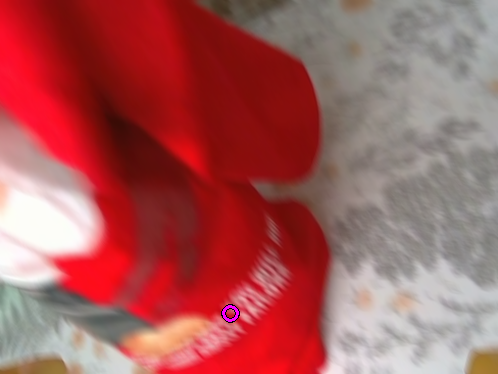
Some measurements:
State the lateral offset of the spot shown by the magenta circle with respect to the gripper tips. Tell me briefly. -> From here, 20 millimetres left.
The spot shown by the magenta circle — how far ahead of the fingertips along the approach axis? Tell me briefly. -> The spot shown by the magenta circle is 119 millimetres ahead.
